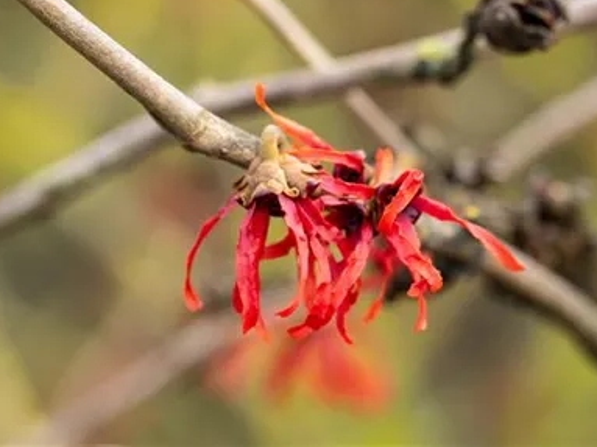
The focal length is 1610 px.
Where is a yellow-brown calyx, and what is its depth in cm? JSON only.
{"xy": [275, 170], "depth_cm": 17.3}
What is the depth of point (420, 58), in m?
0.247
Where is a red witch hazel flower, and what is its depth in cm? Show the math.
Location: (329, 228)
Opposite edges: (211, 218), (510, 253)
Apparent size = √((510 − 211)² + (253 − 218)²) = 301 px
Actual size ≈ 3.3 cm
Distance from the camera = focal length × actual size / apparent size = 1610 × 3.3 / 301 = 17.7 cm
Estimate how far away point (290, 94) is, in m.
0.267
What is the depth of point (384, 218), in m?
0.175
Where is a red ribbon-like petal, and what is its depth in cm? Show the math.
Location: (251, 263)
Opposite edges: (245, 332), (254, 204)
Apparent size = √((254 − 245)² + (332 − 204)²) = 128 px
Actual size ≈ 1.4 cm
Distance from the camera = focal length × actual size / apparent size = 1610 × 1.4 / 128 = 17.6 cm
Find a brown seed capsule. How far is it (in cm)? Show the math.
Location: (519, 14)
Opposite edges: (469, 22), (561, 3)
Apparent size = √((561 − 469)² + (22 − 3)²) = 94 px
Actual size ≈ 1.3 cm
Distance from the camera = focal length × actual size / apparent size = 1610 × 1.3 / 94 = 22.3 cm
